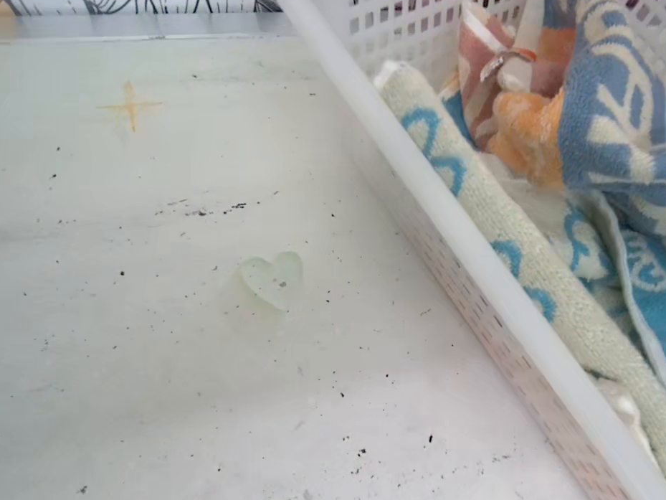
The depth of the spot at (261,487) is 23 centimetres.
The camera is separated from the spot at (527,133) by 23 centimetres.
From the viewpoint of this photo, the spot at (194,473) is 23 centimetres away.
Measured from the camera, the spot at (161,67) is 34 centimetres away.
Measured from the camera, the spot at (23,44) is 34 centimetres away.
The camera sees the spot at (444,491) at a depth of 23 centimetres.
